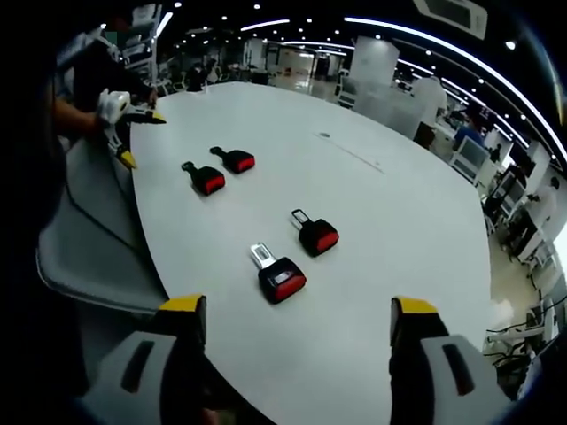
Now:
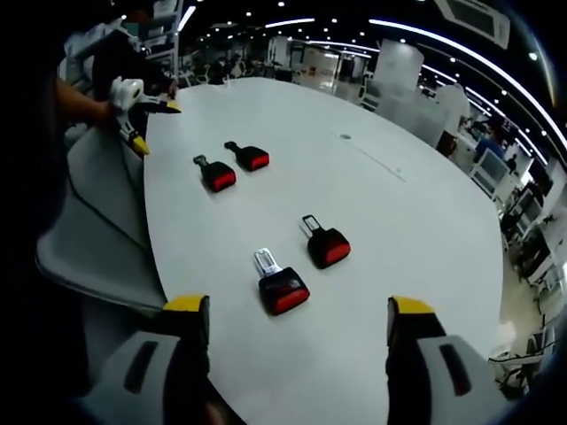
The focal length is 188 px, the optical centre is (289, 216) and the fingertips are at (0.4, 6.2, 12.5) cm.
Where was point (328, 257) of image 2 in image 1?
[319, 245]
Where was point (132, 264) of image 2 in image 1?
[130, 268]
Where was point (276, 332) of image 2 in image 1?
[277, 320]
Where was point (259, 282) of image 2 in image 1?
[258, 273]
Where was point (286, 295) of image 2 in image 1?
[284, 283]
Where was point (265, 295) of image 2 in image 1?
[264, 285]
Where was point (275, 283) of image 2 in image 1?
[273, 273]
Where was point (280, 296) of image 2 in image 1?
[278, 285]
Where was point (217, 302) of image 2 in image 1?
[219, 296]
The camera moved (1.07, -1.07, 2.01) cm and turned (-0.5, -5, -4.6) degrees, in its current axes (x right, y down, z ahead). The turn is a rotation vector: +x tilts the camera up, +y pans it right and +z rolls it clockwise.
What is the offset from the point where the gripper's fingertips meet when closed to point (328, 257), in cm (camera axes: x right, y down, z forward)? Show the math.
Same point in image 1: (319, 245)
Lens distortion: too large to triangulate
Estimated depth ≈ 24.1 cm
Right of the camera ≈ 5.1 cm
Down from the camera ≈ 5.4 cm
Offset = (right, down, depth) − fingertips = (5.1, 5.4, 24.1) − (0.4, 6.2, 12.5) = (4.7, -0.8, 11.6) cm
Between the fingers? no
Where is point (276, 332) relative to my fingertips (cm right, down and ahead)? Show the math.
Same point in image 1: (277, 320)
Lens distortion: too large to triangulate
Estimated depth ≈ 19.0 cm
Right of the camera ≈ -1.5 cm
Down from the camera ≈ 13.6 cm
Offset = (right, down, depth) − fingertips = (-1.5, 13.6, 19.0) − (0.4, 6.2, 12.5) = (-1.9, 7.4, 6.5) cm
Between the fingers? no
